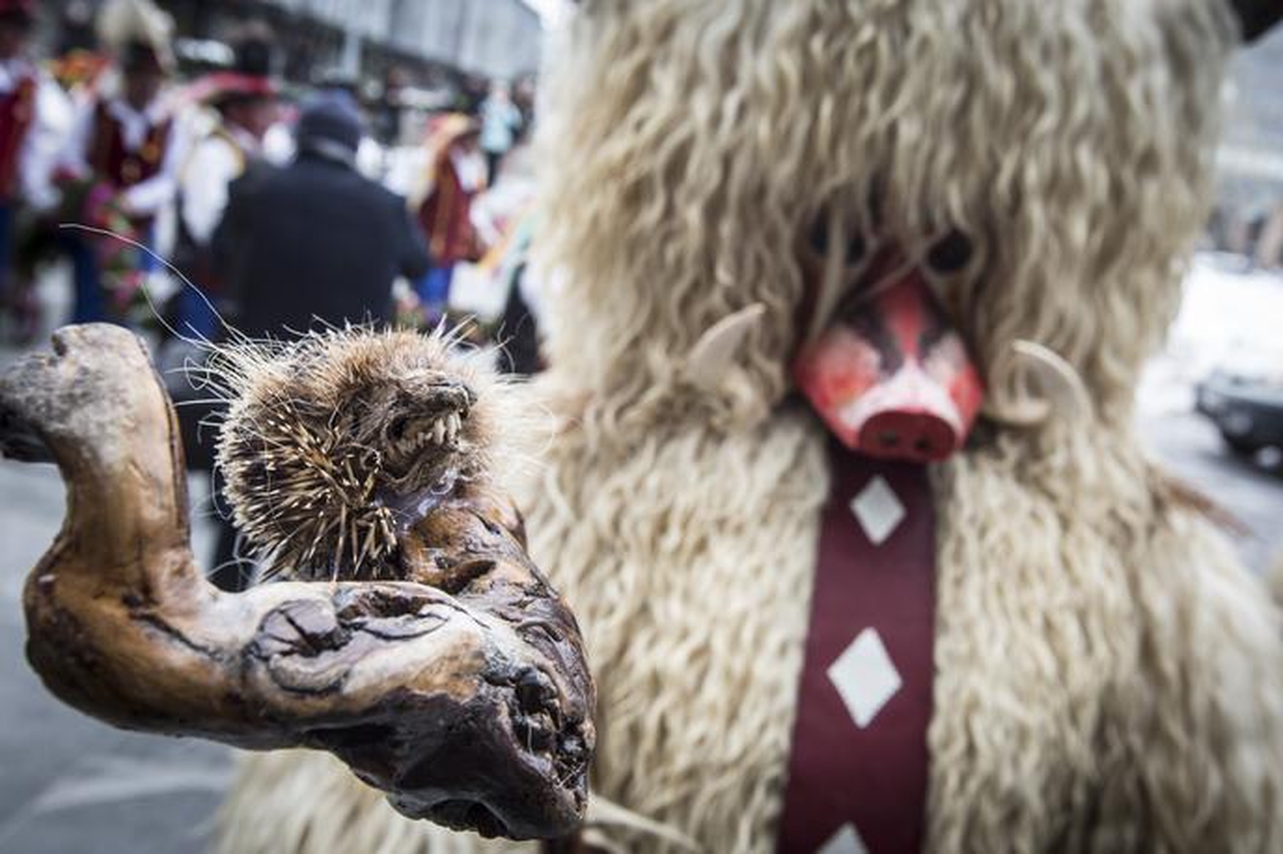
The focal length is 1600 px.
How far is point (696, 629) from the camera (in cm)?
198.5
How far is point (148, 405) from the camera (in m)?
1.179
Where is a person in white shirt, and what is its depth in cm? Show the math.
Position in the image: (219, 172)
Edge pixels: (181, 329), (256, 30)
Size in the image = sqrt((256 - 181)^2 + (329 - 30)^2) = 308 px
True size: about 90.0 cm
Depth = focal length * true size / size in the image = 1600 * 90.0 / 308 = 467.5 cm
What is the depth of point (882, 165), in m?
2.006
